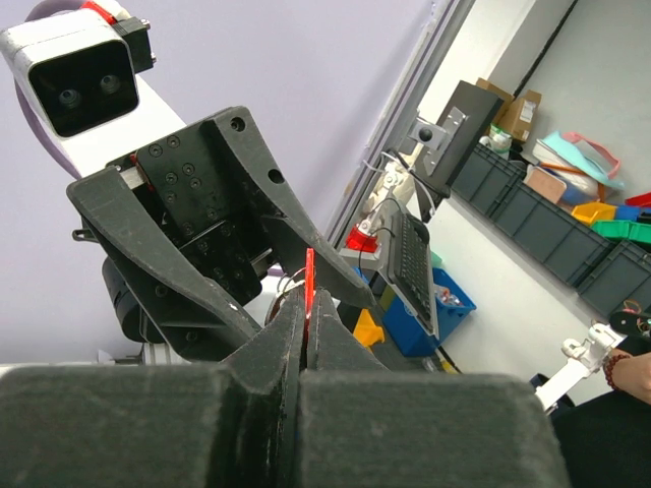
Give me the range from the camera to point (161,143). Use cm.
That's 19.3 cm.
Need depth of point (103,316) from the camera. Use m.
I'd say 0.743 m.
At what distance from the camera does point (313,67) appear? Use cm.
The depth is 59.9 cm.
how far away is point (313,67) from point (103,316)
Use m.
~0.585 m
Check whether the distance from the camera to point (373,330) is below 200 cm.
Yep.
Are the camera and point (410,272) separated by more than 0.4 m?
Yep.
